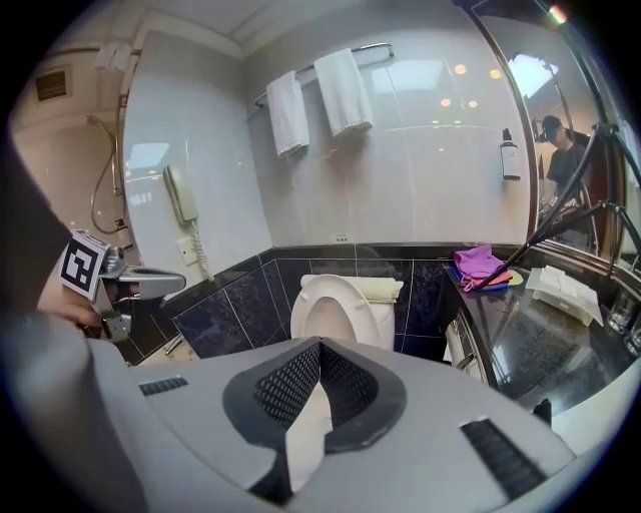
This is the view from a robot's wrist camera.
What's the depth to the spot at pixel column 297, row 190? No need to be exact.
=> ~63 cm
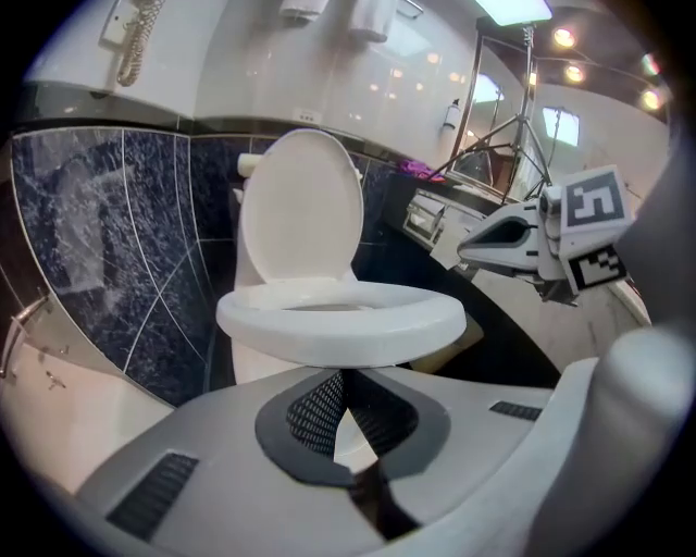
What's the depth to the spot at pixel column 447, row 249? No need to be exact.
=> ~47 cm
